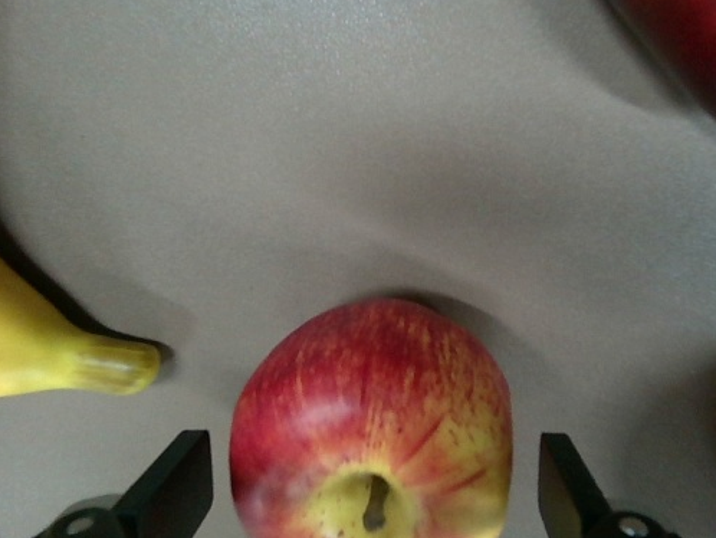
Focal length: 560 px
distance from camera to the banana @ <10, 333>: 16.5 centimetres
the banana @ <10, 333> sideways distance from gripper: 10.9 centimetres left
the apple @ <371, 463> from gripper fingertips: 4.6 centimetres
EE-frame vertical error the banana @ <10, 333>: 3.8 centimetres up
